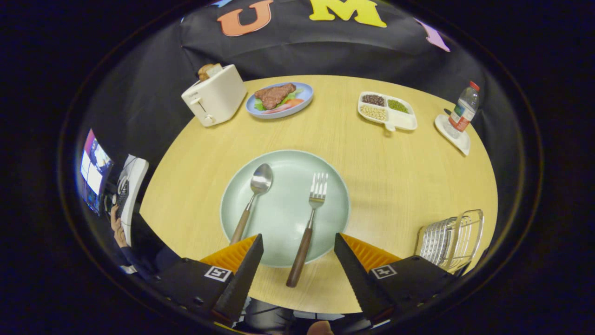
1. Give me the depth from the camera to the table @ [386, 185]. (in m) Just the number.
0.228
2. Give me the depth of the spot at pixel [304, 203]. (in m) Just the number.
0.227
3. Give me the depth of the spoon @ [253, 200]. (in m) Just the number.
0.239
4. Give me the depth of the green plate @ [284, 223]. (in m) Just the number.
0.212
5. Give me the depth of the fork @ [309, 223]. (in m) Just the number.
0.204
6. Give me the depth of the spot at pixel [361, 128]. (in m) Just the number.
0.310
